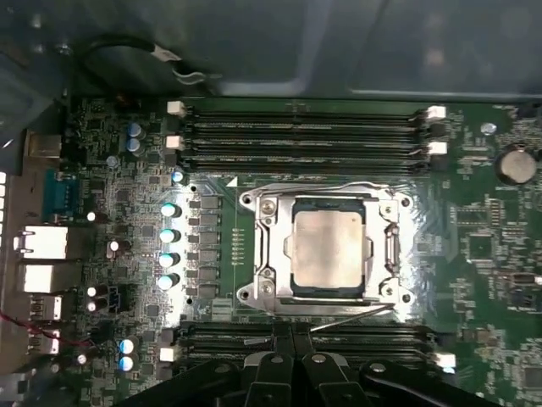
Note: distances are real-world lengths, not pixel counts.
Question: Let me check the distance from the spot at pixel x=307, y=348 to the spot at pixel x=378, y=17. Round it.
Answer: Approximately 13 cm.

Question: What's the z-distance of the thin silvery metal cpu cover at pixel x=391, y=248 from the camera? Round it.
Answer: I'd estimate 19 cm.

Question: So how far away from us is the small flat silvery-beige cpu at pixel x=328, y=246 in this picture? Round it.
Answer: Maybe 19 cm.

